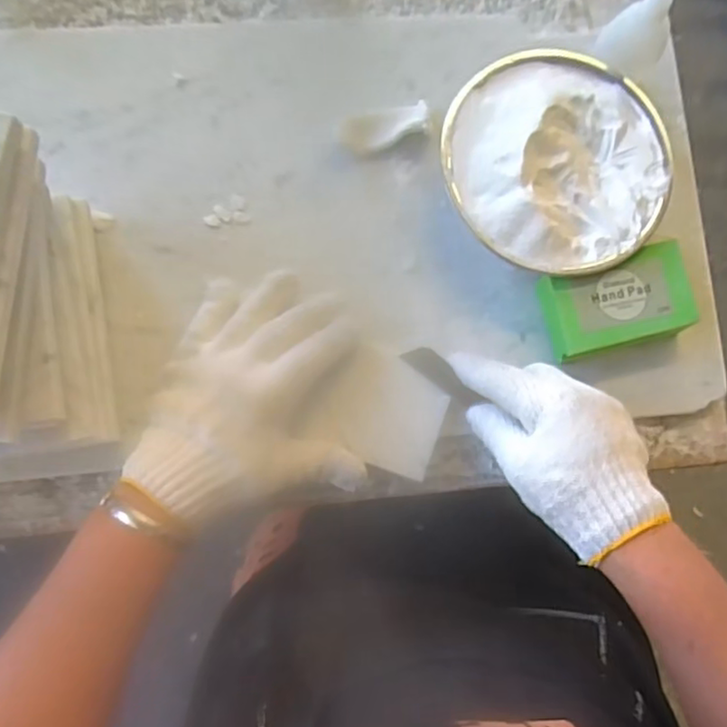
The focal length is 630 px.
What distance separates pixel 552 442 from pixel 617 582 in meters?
0.085

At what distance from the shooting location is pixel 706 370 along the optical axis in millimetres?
435

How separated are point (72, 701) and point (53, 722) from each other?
11 millimetres

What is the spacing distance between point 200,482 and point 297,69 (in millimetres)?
296

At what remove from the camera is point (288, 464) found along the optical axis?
0.378 m

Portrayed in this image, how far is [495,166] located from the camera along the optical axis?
410mm

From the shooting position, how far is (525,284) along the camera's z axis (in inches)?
17.10

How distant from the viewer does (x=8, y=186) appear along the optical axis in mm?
323

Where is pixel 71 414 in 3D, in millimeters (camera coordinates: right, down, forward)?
(-159, 30, 359)

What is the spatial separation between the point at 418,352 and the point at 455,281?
0.059m

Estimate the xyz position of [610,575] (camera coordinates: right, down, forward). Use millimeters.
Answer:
(136, 117, 329)

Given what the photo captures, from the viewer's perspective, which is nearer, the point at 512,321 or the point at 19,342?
the point at 19,342

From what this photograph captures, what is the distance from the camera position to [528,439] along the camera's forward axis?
352 millimetres

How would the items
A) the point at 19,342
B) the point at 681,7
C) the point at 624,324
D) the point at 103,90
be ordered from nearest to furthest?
the point at 19,342
the point at 624,324
the point at 103,90
the point at 681,7

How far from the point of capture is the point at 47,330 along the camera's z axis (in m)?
0.354

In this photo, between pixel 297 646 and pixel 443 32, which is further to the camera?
pixel 443 32

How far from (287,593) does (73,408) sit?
23.3cm

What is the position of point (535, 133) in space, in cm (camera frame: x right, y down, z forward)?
(10.9, -14.2, 40.9)

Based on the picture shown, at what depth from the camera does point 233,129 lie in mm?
461

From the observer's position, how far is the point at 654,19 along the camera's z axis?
16.09 inches

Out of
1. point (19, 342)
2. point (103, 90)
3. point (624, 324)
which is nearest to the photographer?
point (19, 342)

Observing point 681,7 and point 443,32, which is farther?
point 681,7

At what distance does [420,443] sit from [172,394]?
0.506 ft
